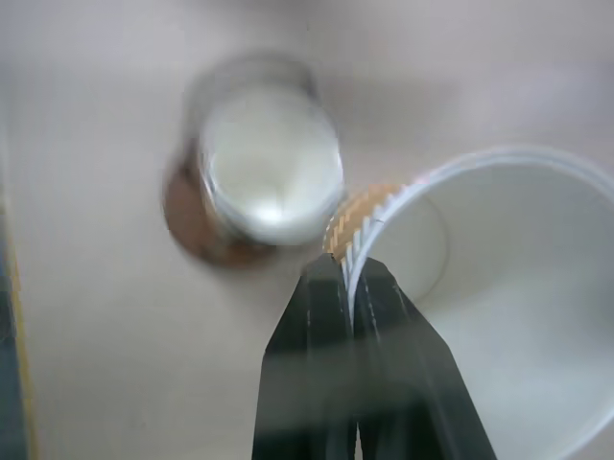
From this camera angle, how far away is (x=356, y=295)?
0.243 feet

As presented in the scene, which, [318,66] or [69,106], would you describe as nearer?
[69,106]

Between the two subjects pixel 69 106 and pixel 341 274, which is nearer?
pixel 341 274

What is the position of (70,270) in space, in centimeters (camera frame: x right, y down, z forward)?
(-15.9, 2.8, 25.7)

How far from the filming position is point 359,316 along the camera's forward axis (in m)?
0.07

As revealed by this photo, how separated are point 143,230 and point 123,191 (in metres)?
0.03

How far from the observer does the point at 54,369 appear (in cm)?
24.7

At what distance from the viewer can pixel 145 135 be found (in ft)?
0.93

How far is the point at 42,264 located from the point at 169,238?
83 mm

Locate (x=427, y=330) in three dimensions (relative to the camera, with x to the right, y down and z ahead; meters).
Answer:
(0.022, 0.018, 0.067)

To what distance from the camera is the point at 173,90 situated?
11.63 inches

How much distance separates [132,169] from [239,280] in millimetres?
114

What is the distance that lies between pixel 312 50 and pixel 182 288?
0.24 m

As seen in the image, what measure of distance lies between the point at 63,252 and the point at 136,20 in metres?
0.19

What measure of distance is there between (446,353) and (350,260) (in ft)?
0.08

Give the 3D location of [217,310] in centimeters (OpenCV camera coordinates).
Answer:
(-6.5, 6.1, 28.7)

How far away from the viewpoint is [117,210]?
27.1 centimetres

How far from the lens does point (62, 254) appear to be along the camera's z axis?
25.7 centimetres

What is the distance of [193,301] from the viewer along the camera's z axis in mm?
282

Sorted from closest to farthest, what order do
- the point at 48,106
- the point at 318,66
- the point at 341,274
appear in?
1. the point at 341,274
2. the point at 48,106
3. the point at 318,66

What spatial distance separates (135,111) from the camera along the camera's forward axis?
28.4cm

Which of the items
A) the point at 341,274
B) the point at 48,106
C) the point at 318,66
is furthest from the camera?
the point at 318,66
